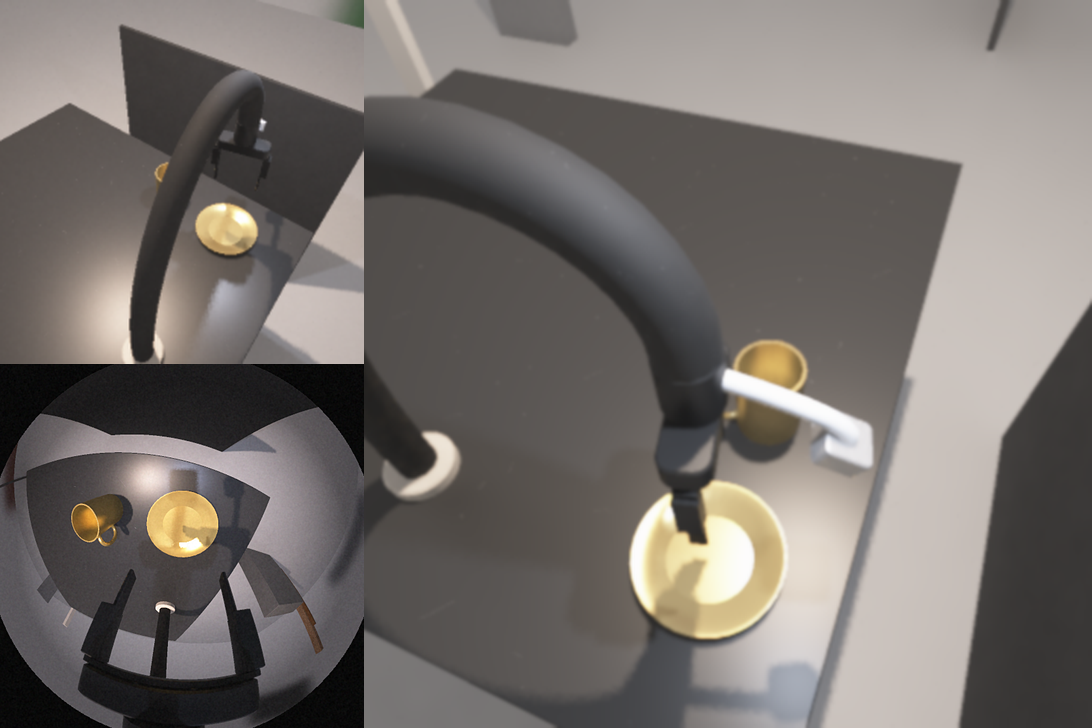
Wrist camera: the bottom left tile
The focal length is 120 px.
Determine whether the plate @ x=182, y=524 is positioned at a distance of less than 56 cm from the camera. Return JSON.
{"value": true}

Determine whether point x=228, y=522 is positioned farther from the camera than the mug @ x=104, y=515. Return JSON.
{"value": true}

I'm wondering how far the mug @ x=104, y=515 is from the plate @ x=182, y=524. I need it in centimetres. Return JSON.
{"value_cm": 18.8}

Determine the additional camera distance of point x=224, y=615 over point x=199, y=486. I need it in centimetres. Return JSON.
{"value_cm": 193.9}

Which is the more faraway one, point x=124, y=497 or point x=244, y=591? Return JSON.
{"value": "point x=244, y=591"}

